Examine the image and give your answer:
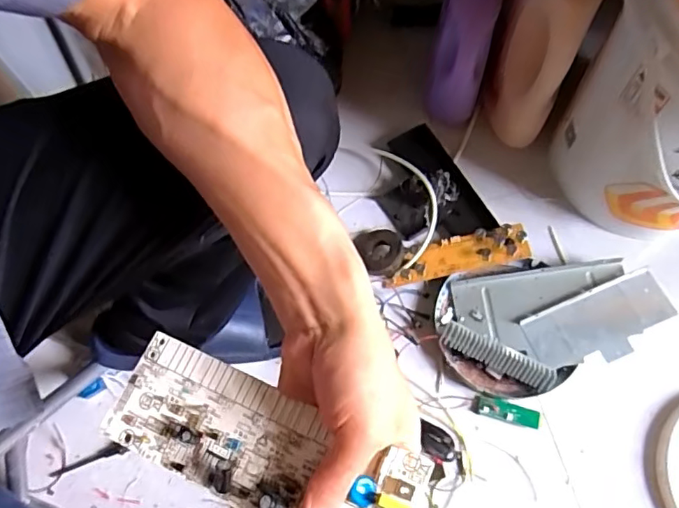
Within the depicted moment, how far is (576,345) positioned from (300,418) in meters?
0.526

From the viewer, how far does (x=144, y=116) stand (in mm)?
340

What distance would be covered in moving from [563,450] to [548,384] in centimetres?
9.0

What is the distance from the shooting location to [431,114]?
2.918 ft

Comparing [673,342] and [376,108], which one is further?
[376,108]

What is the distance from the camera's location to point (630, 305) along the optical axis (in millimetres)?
739

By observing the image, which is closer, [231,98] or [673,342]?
[231,98]

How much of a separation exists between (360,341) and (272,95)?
158 millimetres

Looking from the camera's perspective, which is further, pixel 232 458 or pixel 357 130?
pixel 357 130

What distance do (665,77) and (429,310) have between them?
0.399 m

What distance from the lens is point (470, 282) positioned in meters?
0.785

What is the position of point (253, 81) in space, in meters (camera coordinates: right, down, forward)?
(-0.051, -0.103, 0.330)

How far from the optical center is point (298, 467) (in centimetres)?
32.0

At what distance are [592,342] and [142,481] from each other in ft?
2.016

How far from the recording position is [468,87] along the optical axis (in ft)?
2.669

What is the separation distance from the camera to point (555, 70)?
72.4 centimetres

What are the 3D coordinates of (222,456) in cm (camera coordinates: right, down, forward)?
(-6.9, 12.0, 32.7)

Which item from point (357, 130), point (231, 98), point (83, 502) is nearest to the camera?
point (231, 98)

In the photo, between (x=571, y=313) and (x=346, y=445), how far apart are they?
551mm

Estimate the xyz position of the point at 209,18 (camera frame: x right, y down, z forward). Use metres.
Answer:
(-0.074, -0.135, 0.316)

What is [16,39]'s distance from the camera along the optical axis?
66.3cm

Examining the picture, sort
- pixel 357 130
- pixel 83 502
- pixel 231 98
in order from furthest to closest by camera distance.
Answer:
pixel 357 130 > pixel 83 502 > pixel 231 98

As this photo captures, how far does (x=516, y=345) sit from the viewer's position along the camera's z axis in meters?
0.752
